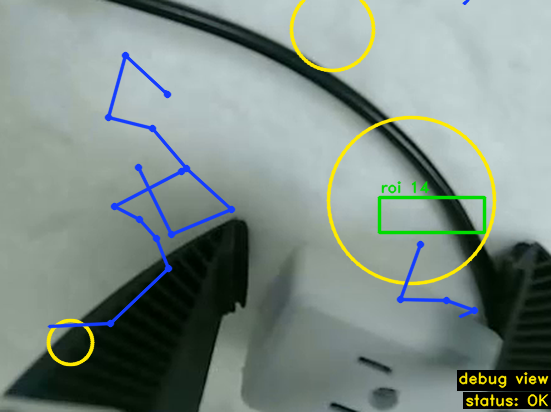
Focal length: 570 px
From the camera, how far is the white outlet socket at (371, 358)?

109mm.

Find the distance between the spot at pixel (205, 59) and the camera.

108mm.

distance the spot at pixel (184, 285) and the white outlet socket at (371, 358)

38mm.

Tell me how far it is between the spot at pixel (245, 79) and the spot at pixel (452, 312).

62mm.

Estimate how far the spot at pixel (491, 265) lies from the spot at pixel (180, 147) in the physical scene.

69mm.

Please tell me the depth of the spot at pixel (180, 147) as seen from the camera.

117mm.

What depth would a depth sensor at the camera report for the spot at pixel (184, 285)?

107mm.

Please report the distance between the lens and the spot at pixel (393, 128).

108mm.

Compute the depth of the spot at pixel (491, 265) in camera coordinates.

120mm.

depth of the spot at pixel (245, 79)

109mm.

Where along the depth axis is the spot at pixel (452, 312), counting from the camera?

116mm.

